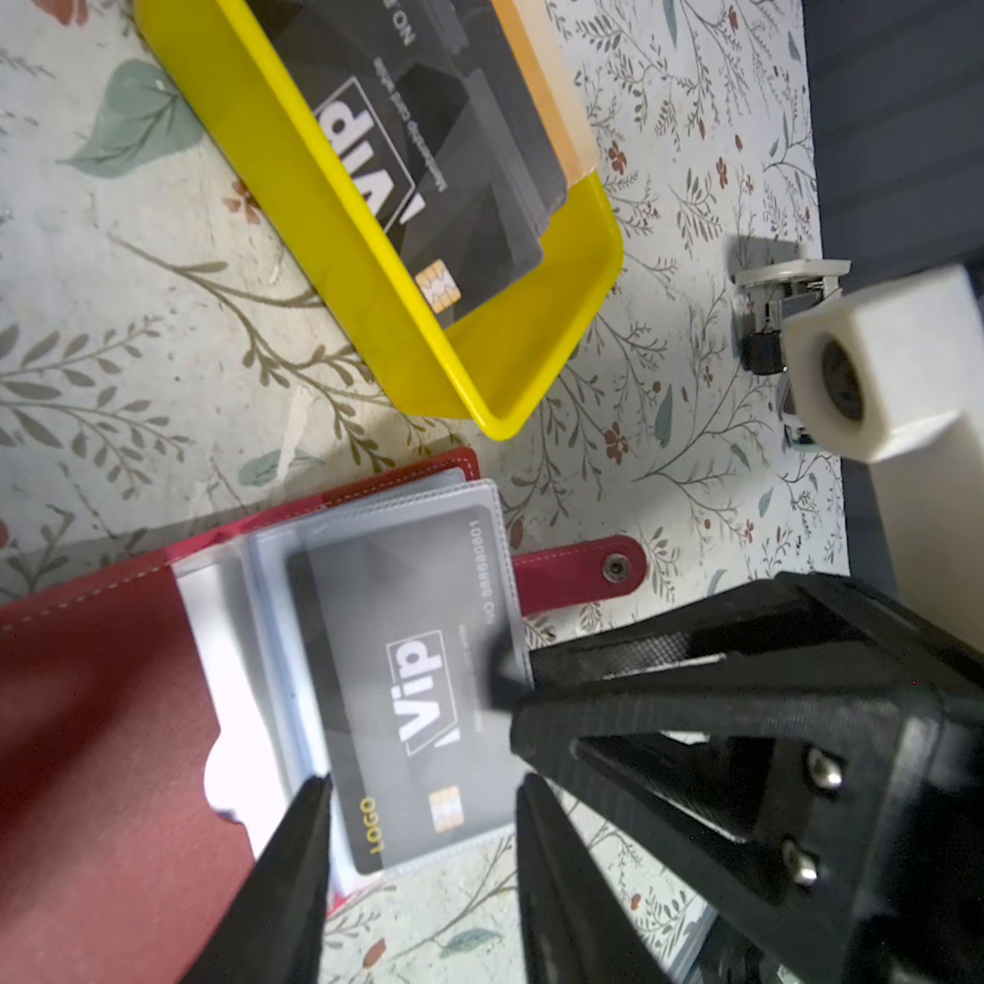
the dark grey Vip credit card seen at (401, 617) above/below tool axis (wrist cam) (inches; use signs: + is down): -0.3
end effector lateral offset to the yellow tray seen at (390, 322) (inches; positive means left): 0.3
sideways alignment to the red card holder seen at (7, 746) (inches; count left as positive): 3.0
forward distance from the gripper tips along the gripper's pointing direction to the yellow tray (inches): 2.9
the red card holder depth value (inches): 4.0
Vertical TCP aim correction toward the yellow tray (wrist cam): up
